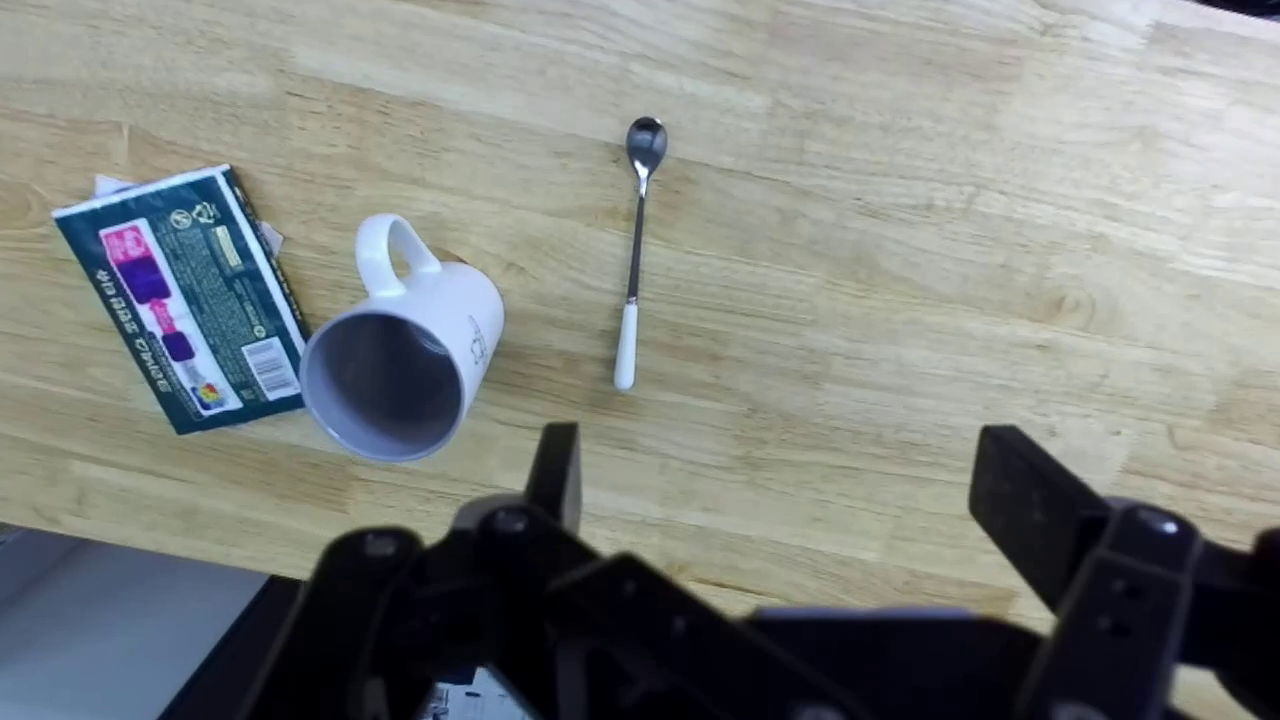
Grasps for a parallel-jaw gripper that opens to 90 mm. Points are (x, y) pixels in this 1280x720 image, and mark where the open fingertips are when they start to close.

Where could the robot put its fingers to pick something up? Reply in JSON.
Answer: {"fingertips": [[330, 300], [496, 360]]}

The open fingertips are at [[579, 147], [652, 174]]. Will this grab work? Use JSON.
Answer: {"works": false, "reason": "slips"}

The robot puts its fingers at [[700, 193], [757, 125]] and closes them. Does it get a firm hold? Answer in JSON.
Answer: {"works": false, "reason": "misses"}

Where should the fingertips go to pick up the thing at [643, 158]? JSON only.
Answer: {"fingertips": [[615, 175], [675, 113]]}

